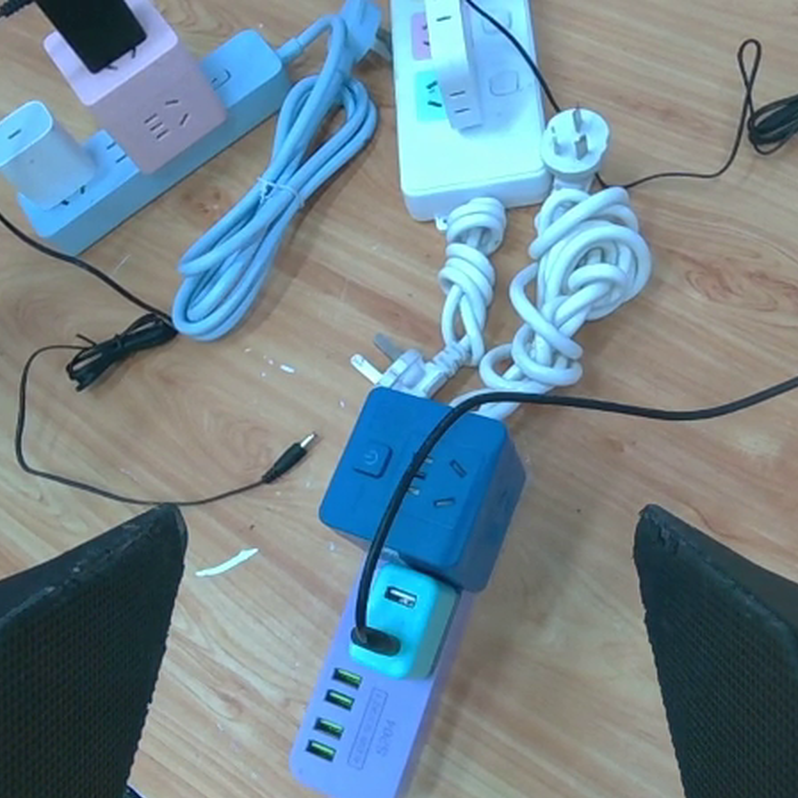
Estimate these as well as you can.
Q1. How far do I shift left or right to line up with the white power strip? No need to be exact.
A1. 1 in to the right

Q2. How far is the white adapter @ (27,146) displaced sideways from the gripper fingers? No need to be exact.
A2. 8 in to the left

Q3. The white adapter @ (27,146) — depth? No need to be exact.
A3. About 16 in

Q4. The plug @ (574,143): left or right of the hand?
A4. Right

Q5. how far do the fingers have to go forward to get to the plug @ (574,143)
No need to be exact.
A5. About 11 in

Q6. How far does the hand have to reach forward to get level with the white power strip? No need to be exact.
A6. About 11 in

